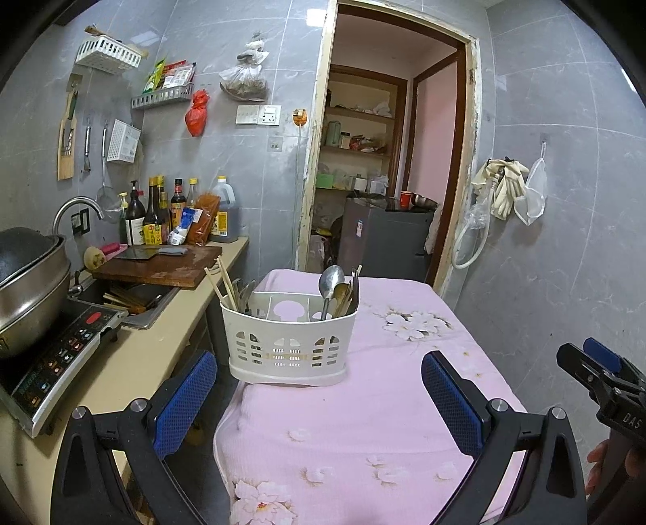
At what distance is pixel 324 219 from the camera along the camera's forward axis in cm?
214.6

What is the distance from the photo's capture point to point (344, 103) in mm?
1861

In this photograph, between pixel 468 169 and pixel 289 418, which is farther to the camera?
pixel 468 169

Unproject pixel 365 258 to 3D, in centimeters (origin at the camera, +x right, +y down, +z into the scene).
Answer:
(27.2, -13.6, 144.9)

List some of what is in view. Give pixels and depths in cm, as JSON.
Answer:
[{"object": "pink worktop", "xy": [363, 424], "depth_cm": 29.7}, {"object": "doorway", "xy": [392, 162], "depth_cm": 199.5}]

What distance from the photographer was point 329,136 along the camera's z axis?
6.378 feet

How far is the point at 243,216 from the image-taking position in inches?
37.44

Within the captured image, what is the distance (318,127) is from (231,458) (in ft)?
3.338

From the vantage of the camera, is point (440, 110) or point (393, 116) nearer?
point (440, 110)

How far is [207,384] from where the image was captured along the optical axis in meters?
0.096

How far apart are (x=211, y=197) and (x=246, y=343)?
70.1cm

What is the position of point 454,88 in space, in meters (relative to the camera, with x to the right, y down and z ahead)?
(0.883, -1.256, 1.065)

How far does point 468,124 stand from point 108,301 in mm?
1566

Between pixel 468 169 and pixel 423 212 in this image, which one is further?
pixel 423 212

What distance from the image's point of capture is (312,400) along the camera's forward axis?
33.6 cm

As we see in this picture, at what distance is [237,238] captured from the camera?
36.75 inches

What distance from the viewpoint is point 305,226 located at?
100.1 centimetres

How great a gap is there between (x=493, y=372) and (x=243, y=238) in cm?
94.8
